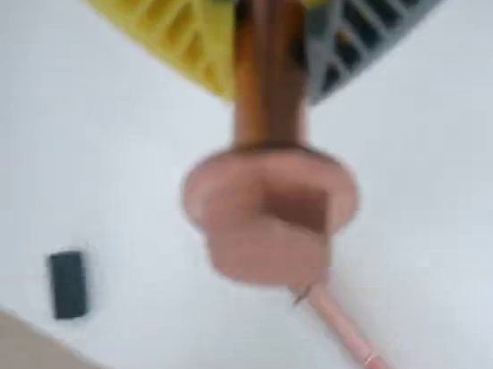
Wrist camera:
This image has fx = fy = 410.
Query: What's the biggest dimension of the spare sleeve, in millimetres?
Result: About 48 mm.
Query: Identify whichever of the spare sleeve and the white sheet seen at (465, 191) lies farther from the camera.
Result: The white sheet is deeper.
